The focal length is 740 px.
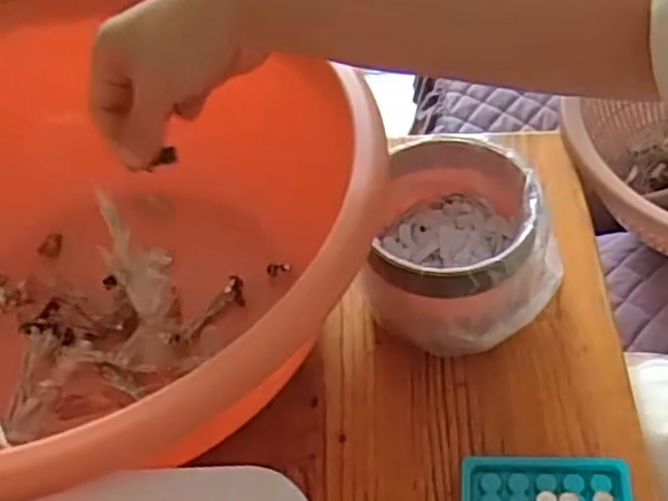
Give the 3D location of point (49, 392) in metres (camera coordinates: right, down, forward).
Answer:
(-0.159, 0.082, 0.464)

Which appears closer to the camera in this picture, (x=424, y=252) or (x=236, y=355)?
(x=236, y=355)

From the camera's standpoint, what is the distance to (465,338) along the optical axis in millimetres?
460

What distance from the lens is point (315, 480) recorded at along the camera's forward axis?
44.1cm

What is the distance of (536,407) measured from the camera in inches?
17.58

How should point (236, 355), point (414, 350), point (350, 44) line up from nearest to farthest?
point (236, 355), point (350, 44), point (414, 350)

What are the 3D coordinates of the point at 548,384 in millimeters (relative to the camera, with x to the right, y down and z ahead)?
(138, 85, 457)

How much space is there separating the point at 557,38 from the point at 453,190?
0.176 m

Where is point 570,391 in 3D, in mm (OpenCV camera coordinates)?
(151, 89, 453)

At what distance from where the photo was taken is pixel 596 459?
0.410 m

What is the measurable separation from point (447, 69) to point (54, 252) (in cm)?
33.2

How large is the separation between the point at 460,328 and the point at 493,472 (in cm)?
9.0

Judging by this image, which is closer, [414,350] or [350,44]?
[350,44]

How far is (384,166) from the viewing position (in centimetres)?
47.5

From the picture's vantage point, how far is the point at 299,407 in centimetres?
47.5

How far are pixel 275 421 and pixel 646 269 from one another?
1.171ft

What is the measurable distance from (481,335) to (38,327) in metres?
0.283

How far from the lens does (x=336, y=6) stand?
35.7 cm

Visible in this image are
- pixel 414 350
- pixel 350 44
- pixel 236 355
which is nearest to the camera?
pixel 236 355

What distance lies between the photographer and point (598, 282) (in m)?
0.505

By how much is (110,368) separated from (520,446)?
0.259 meters

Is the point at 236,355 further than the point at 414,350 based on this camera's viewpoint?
No

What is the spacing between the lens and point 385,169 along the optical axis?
1.561ft
